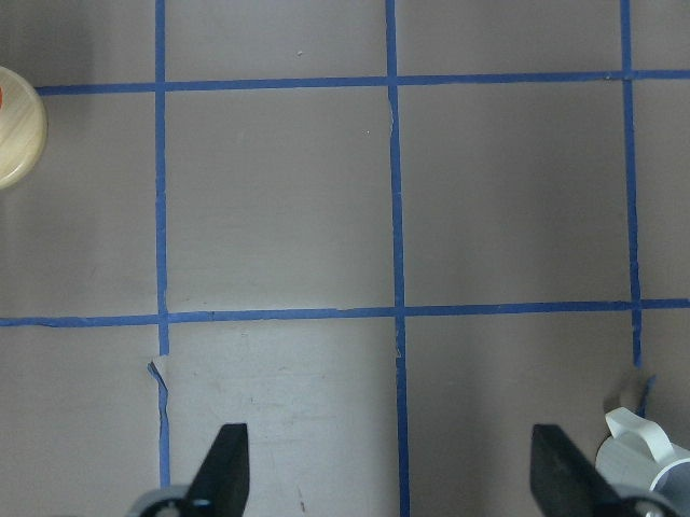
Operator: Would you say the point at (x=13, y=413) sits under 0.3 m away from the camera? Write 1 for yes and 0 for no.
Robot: 0
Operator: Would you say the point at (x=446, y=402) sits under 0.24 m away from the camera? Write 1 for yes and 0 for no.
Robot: 0
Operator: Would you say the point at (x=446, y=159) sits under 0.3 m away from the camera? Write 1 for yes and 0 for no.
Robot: 0
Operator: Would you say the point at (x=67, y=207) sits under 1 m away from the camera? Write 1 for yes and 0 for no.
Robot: 1
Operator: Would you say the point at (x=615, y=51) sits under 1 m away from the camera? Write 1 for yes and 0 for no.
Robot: 1
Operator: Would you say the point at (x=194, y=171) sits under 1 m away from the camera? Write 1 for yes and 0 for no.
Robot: 1
